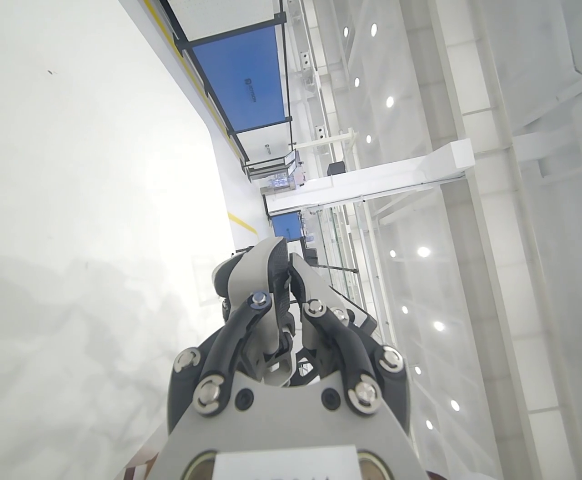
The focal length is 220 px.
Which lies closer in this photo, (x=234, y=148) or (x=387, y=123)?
(x=234, y=148)

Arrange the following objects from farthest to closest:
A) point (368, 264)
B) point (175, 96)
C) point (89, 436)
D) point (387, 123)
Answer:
1. point (368, 264)
2. point (387, 123)
3. point (175, 96)
4. point (89, 436)

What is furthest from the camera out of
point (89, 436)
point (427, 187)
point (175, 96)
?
point (427, 187)

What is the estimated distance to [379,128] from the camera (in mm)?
4189

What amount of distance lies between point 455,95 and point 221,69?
2.819 meters

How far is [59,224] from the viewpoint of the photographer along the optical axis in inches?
6.57

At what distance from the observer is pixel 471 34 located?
242.8cm

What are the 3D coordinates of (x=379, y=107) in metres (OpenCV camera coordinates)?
(1.835, -2.920, 4.088)

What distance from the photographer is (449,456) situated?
359.5 centimetres

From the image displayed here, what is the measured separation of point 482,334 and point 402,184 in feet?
8.216

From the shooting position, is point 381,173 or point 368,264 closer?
point 381,173

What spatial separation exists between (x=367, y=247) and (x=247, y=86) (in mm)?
4148

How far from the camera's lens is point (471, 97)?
2.467m

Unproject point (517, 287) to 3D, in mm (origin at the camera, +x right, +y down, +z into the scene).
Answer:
(2680, 394, 2331)

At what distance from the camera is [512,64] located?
212.2 centimetres

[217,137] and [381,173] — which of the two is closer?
[217,137]

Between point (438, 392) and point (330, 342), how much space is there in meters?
5.365

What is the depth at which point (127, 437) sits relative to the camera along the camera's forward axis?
0.181m

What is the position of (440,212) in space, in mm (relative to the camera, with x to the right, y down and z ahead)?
(2456, -654, 3291)

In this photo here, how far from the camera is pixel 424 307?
3933 mm

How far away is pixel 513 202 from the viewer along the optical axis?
237.1cm

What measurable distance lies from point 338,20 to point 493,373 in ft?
24.291

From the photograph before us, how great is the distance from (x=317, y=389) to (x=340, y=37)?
6960 millimetres
